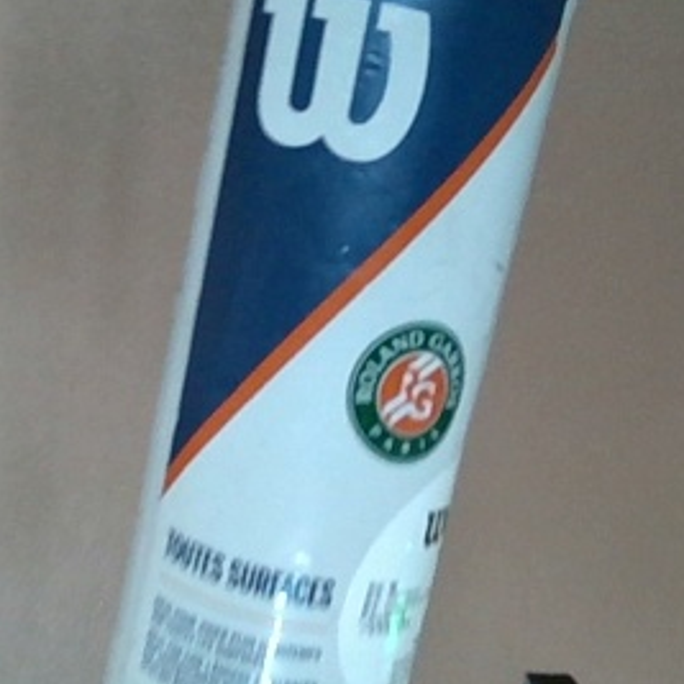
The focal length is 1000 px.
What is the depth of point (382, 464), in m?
0.21
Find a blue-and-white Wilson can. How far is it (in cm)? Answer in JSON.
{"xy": [395, 44], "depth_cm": 18.8}
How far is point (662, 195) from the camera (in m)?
0.28
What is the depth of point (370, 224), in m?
0.20
